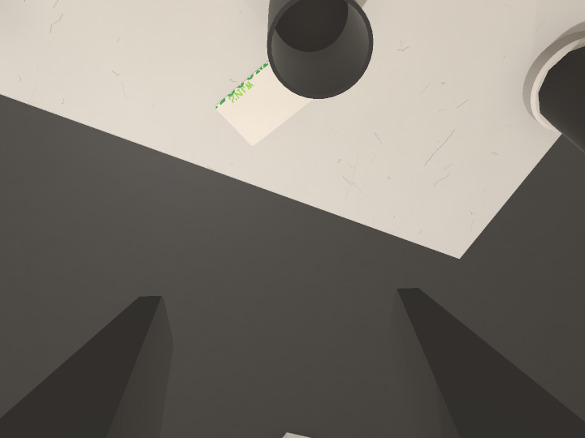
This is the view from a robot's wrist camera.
Operator: Estimate the camera's range to the card seen at (260, 105). Round it. Use a full sentence.
Robot: Measured from the camera, the card seen at (260, 105) is 0.45 metres away.
Operator: Any idea how far the mug seen at (318, 45) is from pixel (535, 309)? Round it. Use a full sentence.
Robot: Measured point to point, the mug seen at (318, 45) and pixel (535, 309) are 1.61 metres apart.
Operator: Depth of the mug seen at (318, 45) from the viewer? Round it. Use a full sentence.
Robot: The camera's distance to the mug seen at (318, 45) comes out to 0.42 metres.
Operator: distance between the card seen at (260, 105) and pixel (383, 55)? Round it. Use a full sentence.
Robot: Between the card seen at (260, 105) and pixel (383, 55), the distance is 0.12 metres.
Operator: Please tell me the depth of pixel (181, 41) as seen from the camera. Round it. Use a full sentence.
Robot: Relative to the camera, pixel (181, 41) sits at a depth of 0.42 metres.
